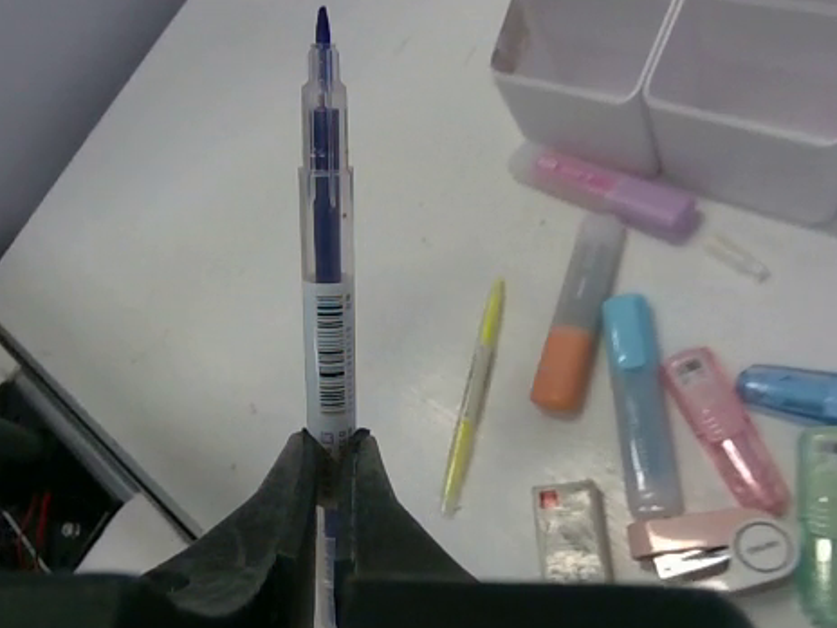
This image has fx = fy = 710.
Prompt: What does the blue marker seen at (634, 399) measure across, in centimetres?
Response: 2.4cm.

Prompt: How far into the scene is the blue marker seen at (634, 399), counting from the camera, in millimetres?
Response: 350mm.

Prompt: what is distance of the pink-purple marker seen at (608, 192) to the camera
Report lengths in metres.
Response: 0.397m.

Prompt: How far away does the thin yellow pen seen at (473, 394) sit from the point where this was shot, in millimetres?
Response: 404mm.

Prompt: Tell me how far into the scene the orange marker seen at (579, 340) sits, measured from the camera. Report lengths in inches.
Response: 14.7in.

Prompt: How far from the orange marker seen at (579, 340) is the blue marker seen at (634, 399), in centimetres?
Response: 4.3cm.

